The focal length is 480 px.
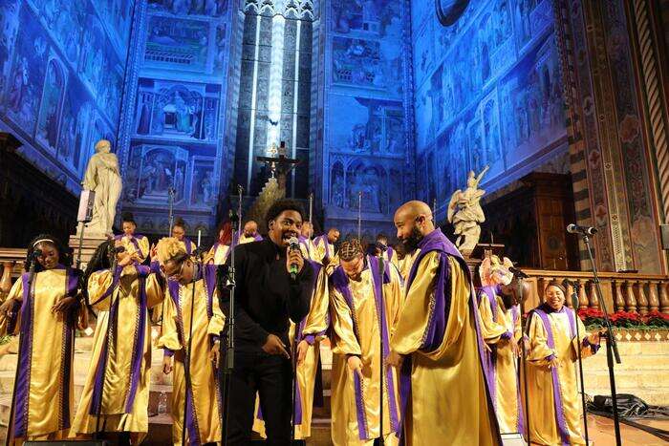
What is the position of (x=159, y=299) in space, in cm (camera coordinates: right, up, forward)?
(-153, -67, 416)

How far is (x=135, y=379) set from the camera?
3879 millimetres

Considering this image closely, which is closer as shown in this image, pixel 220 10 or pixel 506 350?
pixel 506 350

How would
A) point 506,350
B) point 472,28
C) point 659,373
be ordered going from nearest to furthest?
1. point 506,350
2. point 659,373
3. point 472,28

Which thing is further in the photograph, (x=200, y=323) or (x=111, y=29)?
(x=111, y=29)

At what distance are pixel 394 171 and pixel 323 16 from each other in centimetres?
701

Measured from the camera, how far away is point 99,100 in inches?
575

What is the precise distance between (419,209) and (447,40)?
50.5 feet

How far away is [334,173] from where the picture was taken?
1773cm

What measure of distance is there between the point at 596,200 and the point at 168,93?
14.4 m

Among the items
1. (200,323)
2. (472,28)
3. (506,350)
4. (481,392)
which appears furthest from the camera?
(472,28)

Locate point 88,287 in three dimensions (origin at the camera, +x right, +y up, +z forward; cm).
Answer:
(-195, -52, 378)

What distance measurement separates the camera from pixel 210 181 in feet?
55.3

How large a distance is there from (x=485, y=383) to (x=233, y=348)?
133 centimetres

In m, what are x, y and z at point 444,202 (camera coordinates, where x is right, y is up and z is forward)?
(3.72, 0.68, 16.02)

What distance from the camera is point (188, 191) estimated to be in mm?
16609

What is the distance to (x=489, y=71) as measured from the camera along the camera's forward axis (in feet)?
44.5

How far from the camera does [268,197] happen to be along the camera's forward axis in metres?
14.8

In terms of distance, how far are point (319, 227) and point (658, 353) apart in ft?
35.9

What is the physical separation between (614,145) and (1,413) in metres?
10.1

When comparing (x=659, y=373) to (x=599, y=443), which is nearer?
(x=599, y=443)

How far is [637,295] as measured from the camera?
24.1 ft

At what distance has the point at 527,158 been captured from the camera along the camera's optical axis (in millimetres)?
11500
